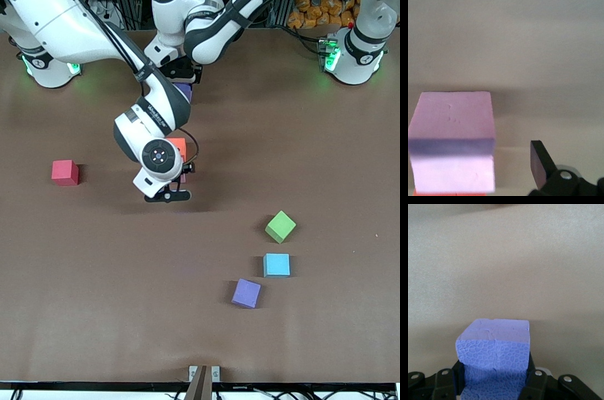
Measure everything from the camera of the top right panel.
Input: My fingers vs the pink block seen at (453, 145): how far apart, left to right in cm?
Output: 0.9 cm to the left.
Input: i need the depth for the pink block seen at (453, 145)
In cm, please.
Output: 13.9 cm, roughly.
